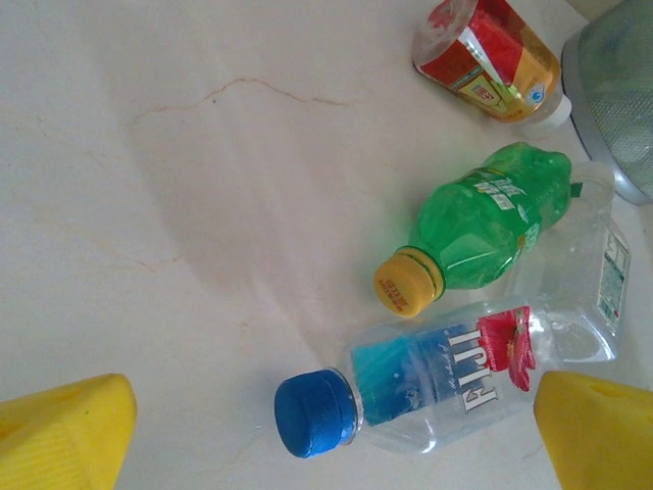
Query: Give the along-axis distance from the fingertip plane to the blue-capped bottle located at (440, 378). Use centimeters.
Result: 5.7
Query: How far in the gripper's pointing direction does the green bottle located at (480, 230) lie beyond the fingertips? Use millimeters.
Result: 119
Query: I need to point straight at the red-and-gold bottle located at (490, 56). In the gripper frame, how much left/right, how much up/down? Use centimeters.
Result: 10.3 right / 7.0 up
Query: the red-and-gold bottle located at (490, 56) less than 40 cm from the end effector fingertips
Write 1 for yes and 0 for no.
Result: 1
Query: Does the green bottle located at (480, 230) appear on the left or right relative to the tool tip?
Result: right
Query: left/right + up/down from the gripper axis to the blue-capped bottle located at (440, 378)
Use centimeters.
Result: 4.5 right / 5.0 down
